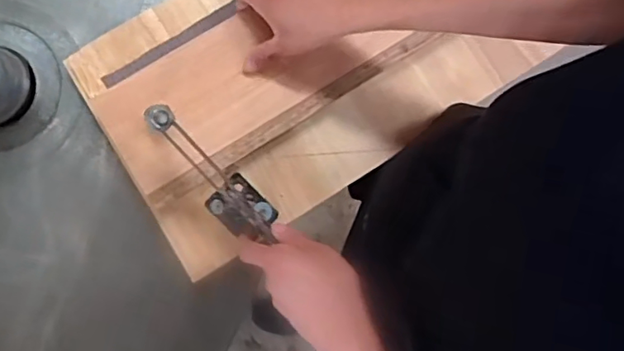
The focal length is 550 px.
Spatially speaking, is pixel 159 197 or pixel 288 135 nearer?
pixel 159 197

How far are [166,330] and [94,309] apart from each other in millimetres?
88

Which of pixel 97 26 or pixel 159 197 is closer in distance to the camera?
pixel 159 197

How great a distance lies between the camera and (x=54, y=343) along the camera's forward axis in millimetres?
614

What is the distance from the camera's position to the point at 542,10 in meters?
0.457

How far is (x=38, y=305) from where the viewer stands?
0.613 m

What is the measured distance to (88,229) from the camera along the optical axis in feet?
2.039

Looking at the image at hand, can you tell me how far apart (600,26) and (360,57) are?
0.245 m

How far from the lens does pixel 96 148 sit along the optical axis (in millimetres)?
623

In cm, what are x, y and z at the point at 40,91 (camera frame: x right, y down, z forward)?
(-32.8, -10.1, 61.5)

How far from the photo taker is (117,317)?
0.635m

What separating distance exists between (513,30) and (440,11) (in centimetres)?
6.2

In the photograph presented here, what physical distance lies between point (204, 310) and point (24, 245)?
226 mm

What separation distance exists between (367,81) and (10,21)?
1.435 ft

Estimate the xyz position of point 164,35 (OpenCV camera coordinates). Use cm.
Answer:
(-17.3, -16.5, 61.4)

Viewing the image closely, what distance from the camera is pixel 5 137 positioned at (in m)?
0.602

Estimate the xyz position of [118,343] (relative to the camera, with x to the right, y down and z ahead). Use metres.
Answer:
(-0.228, 0.197, 0.633)

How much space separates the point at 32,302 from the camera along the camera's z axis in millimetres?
611

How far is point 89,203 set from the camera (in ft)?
2.032

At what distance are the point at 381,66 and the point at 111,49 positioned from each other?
0.312 metres
